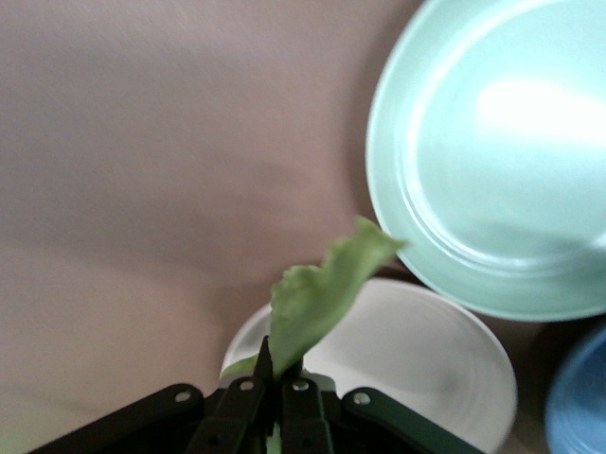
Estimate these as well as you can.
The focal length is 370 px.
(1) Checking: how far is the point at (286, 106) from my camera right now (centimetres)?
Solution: about 21 cm
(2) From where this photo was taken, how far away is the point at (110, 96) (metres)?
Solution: about 0.22 m
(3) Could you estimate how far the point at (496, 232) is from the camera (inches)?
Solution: about 8 in
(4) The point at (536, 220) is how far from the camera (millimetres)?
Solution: about 209 mm
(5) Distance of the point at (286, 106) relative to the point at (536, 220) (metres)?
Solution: about 0.16 m
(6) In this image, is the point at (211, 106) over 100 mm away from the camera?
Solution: yes
